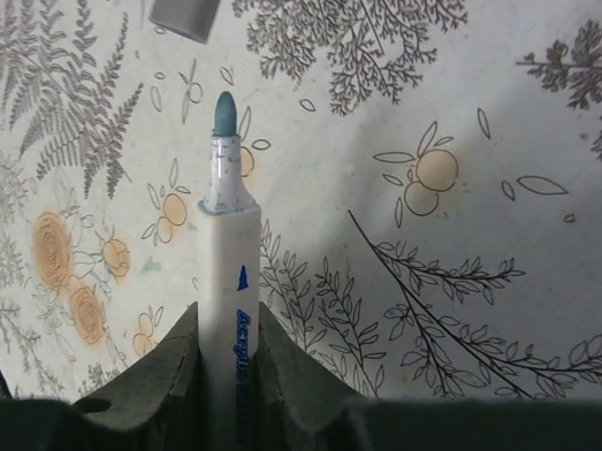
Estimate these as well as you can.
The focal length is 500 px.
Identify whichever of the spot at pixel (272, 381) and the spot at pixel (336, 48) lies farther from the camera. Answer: That's the spot at pixel (336, 48).
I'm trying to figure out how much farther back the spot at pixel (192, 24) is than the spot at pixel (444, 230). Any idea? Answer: That's about 4.2 cm.
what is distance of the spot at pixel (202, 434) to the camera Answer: I'd say 9.9 cm.
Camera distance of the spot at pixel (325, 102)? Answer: It's roughly 13.9 cm from the lens.
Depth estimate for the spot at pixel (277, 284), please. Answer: Its depth is about 15.3 cm.
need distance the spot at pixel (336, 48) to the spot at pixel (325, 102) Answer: About 1.4 cm.
